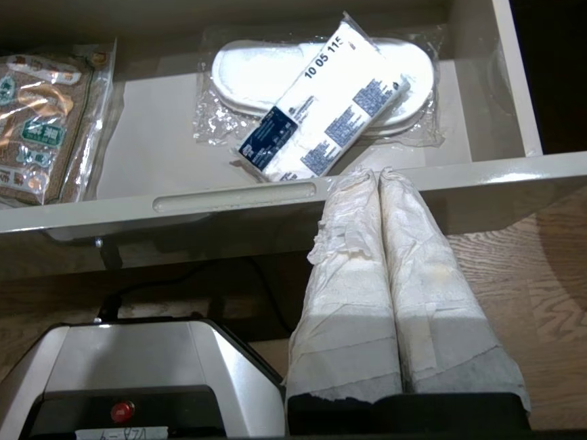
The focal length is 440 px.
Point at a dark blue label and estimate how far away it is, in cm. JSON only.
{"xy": [275, 129], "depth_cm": 47.4}
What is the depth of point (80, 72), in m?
0.53
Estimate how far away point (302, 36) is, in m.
0.53
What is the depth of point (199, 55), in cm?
55.5
